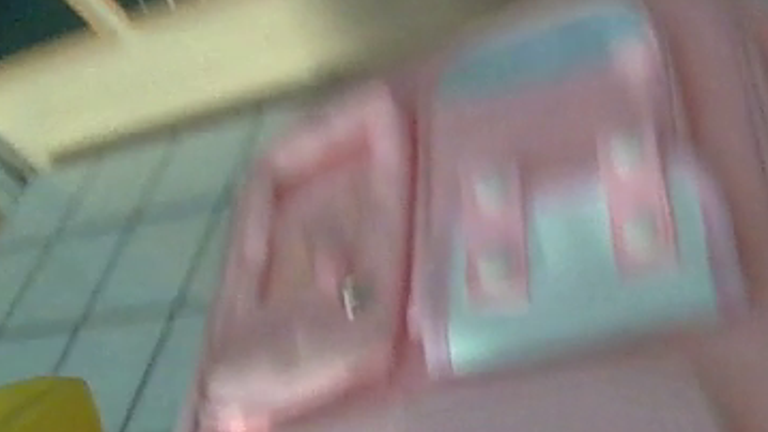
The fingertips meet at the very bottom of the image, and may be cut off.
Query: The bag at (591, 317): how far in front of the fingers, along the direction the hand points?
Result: about 16.4 cm
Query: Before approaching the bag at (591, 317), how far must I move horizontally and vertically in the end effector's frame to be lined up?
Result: right: 3.2 cm, down: 12.6 cm
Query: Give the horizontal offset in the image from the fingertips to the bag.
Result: right: 3.2 cm
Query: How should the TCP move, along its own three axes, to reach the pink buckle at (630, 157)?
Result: right: 4.9 cm, down: 8.9 cm, forward: 21.4 cm
